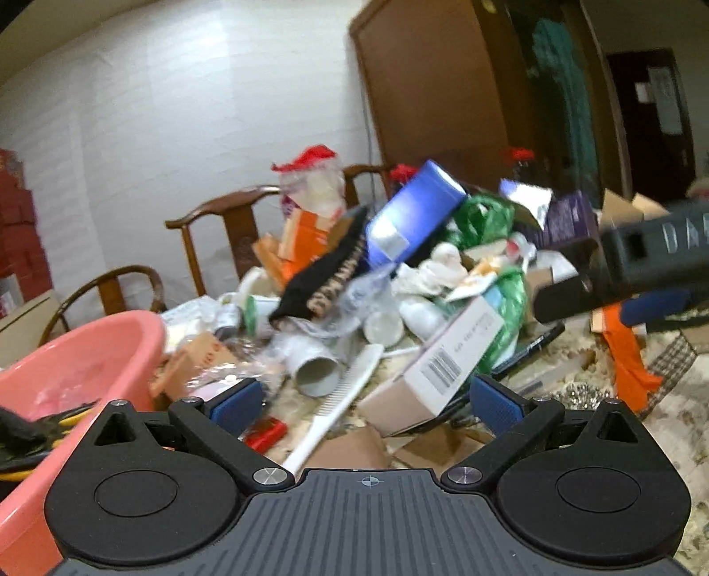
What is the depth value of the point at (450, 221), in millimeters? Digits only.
376
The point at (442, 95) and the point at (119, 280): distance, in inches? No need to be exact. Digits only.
61
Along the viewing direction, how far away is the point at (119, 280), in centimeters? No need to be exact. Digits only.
118
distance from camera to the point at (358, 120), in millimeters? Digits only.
1503
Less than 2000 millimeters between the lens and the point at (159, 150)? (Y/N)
Y.
